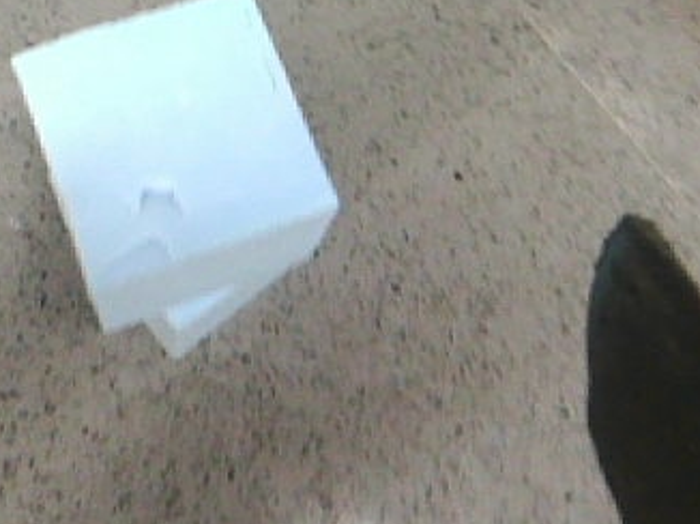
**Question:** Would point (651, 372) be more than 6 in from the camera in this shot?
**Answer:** no

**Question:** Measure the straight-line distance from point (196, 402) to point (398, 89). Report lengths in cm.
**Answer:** 13.0 cm

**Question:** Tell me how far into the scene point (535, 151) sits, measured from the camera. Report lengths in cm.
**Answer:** 38.0 cm

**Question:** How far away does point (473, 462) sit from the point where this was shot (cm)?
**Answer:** 35.1 cm

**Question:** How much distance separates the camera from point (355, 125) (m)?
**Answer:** 0.371 m

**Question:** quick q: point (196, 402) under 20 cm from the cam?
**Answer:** no

